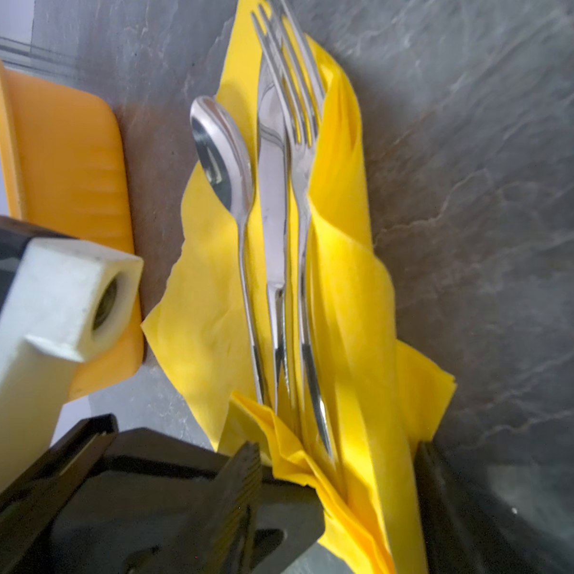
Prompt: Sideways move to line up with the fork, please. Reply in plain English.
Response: Approximately 0.4 in left.

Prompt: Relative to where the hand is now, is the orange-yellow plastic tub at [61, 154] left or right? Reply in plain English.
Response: Left.

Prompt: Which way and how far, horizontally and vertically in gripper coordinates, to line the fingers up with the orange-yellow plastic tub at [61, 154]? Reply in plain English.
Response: It's 7.2 in left and 2.3 in up in the gripper's frame.

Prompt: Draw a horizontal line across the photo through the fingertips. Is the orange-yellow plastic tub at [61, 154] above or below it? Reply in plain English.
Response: In the photo, the orange-yellow plastic tub at [61, 154] is above the fingertips.

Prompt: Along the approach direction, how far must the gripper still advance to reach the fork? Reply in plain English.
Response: About 2.3 in, forward only.

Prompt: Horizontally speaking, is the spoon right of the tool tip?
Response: no

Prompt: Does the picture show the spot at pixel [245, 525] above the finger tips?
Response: No.

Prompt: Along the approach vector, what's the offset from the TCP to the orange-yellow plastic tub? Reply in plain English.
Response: Around 6.7 in forward.

